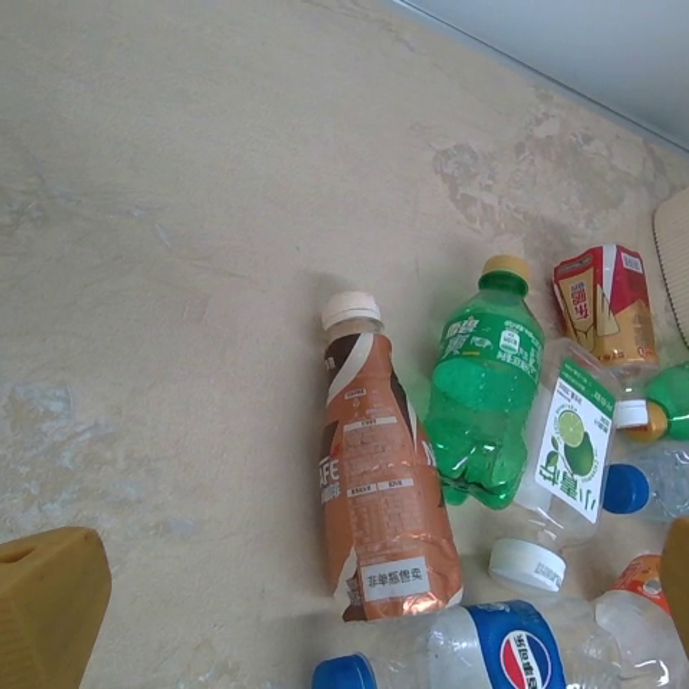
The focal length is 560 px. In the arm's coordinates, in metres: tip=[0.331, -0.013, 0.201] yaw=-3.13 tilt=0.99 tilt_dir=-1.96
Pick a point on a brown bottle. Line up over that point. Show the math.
Brown bottle: at (376, 490)
Going straight down, the gripper lands at: (155, 573)
Gap right in the image ≈ 0.079 m
Gap up in the image ≈ 0.035 m
Image right, in the arm's axes = (cos(yaw), sin(yaw)) = (cos(-3.13), sin(-3.13)) = (-1.000, -0.012)
Image up, in the arm's axes = (-sin(yaw), cos(yaw)) = (0.012, -1.000)
Move = gap right × image right + gap up × image up = 0.079 × (-1.000, -0.012) + 0.035 × (0.012, -1.000) = (-0.079, -0.036) m
Goal = tip + move = (0.331, -0.013) + (-0.079, -0.036) = (0.252, -0.049) m
Distance to move = √((-0.079)² + (-0.036)²) = 0.087 m
Lined up before the move (within 0.02 m)? 0.087 ≥ 0.02, so no
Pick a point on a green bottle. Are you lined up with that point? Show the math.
Green bottle: at (483, 389)
Going straight down, the gripper lands at: (155, 573)
Gap right in the image ≈ 0.146 m
Gap up in the image ≈ 0.094 m
Image right, in the arm's axes = (cos(yaw), sin(yaw)) = (cos(-3.13), sin(-3.13)) = (-1.000, -0.012)
Image up, in the arm's axes = (-sin(yaw), cos(yaw)) = (0.012, -1.000)
Move = gap right × image right + gap up × image up = 0.146 × (-1.000, -0.012) + 0.094 × (0.012, -1.000) = (-0.145, -0.096) m
Goal = tip + move = (0.331, -0.013) + (-0.145, -0.096) = (0.186, -0.109) m
Distance to move = √((-0.145)² + (-0.096)²) = 0.174 m
Lined up (within 0.02 m)? 0.174 ≥ 0.02, so no
